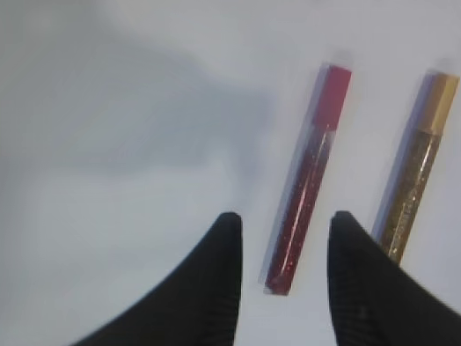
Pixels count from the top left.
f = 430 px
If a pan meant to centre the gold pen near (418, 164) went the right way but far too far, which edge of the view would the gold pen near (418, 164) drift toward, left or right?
Left.
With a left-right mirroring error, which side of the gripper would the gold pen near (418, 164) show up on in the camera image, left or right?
Left.
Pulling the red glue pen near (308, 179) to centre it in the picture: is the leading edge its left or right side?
Left.
